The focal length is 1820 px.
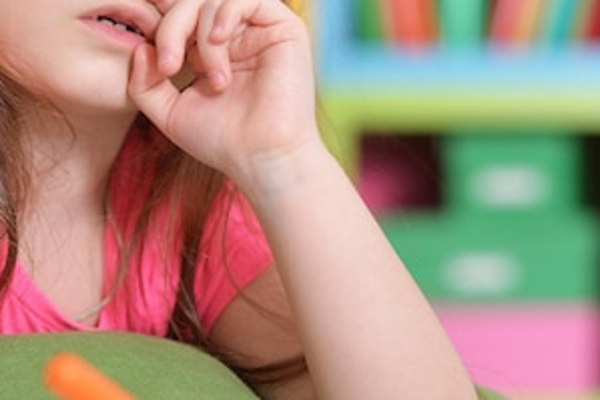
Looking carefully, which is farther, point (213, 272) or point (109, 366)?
point (213, 272)

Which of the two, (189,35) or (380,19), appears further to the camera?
(380,19)

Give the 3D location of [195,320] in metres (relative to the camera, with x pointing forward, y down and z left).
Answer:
(1.15, 0.08, 0.07)

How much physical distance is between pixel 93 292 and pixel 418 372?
25 cm

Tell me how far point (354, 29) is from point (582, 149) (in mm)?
326

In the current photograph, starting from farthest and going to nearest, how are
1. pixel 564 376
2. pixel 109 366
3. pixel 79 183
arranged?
pixel 564 376 → pixel 79 183 → pixel 109 366

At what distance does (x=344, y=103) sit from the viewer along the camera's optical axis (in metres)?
2.23

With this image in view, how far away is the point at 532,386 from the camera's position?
223cm

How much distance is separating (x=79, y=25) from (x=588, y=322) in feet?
4.43

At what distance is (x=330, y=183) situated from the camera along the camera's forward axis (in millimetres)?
959

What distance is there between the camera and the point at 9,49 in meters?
1.01

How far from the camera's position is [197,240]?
3.80 feet

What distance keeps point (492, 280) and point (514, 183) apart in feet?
0.42

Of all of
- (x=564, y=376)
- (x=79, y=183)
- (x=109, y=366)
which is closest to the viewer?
(x=109, y=366)

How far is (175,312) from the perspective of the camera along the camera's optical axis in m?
1.16

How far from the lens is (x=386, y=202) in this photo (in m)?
2.49

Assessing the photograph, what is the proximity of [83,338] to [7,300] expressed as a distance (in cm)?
14

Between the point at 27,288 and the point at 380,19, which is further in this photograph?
the point at 380,19

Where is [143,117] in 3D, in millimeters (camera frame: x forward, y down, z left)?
(1167, -53, 100)

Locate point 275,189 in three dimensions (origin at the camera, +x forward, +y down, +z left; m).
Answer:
(0.96, -0.01, 0.01)

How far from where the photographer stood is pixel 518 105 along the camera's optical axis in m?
2.23

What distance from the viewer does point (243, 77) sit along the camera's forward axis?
101cm

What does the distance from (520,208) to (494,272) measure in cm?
9
